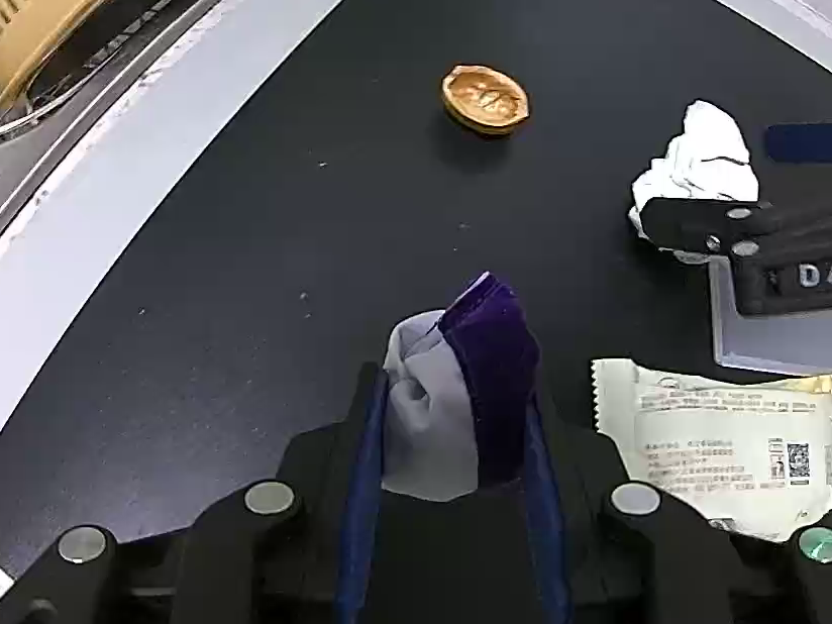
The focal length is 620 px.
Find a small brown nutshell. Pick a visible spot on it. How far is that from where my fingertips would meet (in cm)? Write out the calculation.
Where the fingertips would meet: at (442, 391), depth ≈ 13.1 cm
Small brown nutshell: at (482, 97), depth ≈ 26.3 cm
Forward = object depth − fingertip depth = 26.3 − 13.1 = 13.2 cm
Right of the fingertips ≈ 1.7 cm
Down from the fingertips ≈ -9.2 cm
Straight-line distance = √(forward² + right² + down²) = √(13.2² + 1.7² + (-9.2)²) = 16.2 cm
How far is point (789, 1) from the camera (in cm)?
39.6
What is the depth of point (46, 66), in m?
0.243
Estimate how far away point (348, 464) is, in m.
0.089
